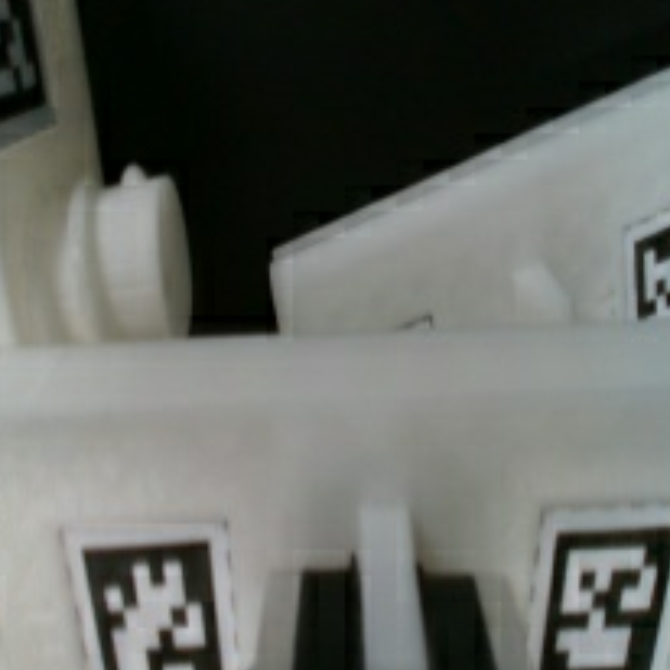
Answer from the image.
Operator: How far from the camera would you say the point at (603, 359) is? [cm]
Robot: Around 7.1 centimeters
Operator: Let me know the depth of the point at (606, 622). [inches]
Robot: Around 3.1 inches
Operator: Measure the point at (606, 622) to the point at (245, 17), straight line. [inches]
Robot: Around 4.1 inches
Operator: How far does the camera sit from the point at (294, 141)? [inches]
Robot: Around 5.2 inches
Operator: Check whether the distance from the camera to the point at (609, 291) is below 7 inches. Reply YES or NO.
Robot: YES
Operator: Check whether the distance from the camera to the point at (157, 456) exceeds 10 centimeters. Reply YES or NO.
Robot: NO
